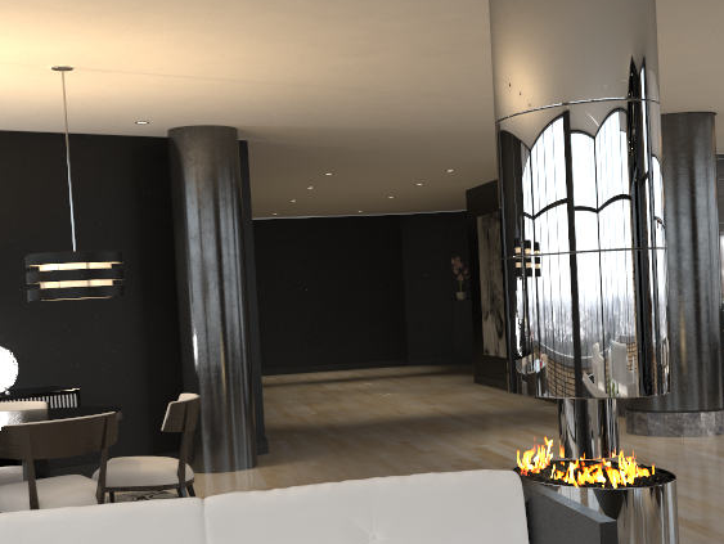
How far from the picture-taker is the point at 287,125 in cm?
928

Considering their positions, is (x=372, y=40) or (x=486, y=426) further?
(x=486, y=426)

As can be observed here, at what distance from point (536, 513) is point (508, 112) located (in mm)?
2043

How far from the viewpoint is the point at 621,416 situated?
11120 mm

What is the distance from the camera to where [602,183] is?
447 centimetres

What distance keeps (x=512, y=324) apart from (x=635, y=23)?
4.41 ft

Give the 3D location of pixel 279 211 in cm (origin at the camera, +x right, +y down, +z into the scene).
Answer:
(-131, -96, 1855)

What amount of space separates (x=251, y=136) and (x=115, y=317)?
191cm

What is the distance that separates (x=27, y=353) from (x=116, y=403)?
0.81 metres

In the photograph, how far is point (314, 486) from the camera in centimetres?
337

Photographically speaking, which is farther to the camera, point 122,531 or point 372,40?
point 372,40

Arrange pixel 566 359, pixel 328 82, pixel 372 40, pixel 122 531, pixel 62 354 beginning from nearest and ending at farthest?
pixel 122 531, pixel 566 359, pixel 372 40, pixel 328 82, pixel 62 354

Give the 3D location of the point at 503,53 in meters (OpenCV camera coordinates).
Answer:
(0.60, -0.93, 4.85)

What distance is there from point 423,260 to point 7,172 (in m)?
12.1

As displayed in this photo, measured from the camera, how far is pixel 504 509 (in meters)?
3.39

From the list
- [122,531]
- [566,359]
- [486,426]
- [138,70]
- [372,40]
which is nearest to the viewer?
[122,531]

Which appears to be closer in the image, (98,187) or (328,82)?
(328,82)

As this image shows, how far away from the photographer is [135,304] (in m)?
9.43

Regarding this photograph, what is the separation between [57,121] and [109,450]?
2615mm

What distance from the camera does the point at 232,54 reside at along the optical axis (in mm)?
6534

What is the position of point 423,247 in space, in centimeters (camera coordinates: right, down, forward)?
(111, -44, 2043)

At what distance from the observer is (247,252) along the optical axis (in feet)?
32.7

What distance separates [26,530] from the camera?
3.19 metres
